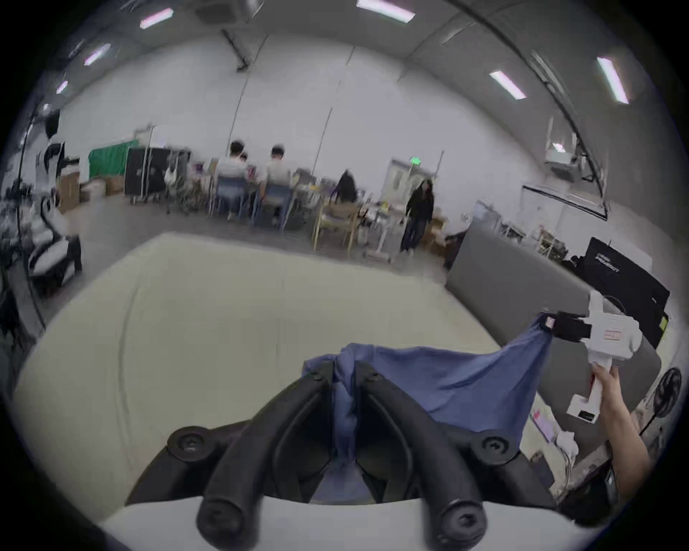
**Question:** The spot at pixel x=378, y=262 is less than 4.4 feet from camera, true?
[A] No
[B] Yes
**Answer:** A

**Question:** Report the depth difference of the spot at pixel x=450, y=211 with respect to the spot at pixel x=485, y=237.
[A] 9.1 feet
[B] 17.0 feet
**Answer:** B

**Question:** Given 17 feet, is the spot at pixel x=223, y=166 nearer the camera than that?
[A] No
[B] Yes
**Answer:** B

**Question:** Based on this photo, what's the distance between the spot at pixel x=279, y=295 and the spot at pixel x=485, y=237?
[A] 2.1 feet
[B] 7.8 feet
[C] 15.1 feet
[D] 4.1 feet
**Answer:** D

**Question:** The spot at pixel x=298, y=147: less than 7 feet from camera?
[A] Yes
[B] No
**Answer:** B

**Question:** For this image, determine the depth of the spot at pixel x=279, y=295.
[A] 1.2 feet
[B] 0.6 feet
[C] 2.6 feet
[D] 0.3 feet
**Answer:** C

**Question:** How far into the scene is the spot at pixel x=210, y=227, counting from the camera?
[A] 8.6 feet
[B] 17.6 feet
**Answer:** A

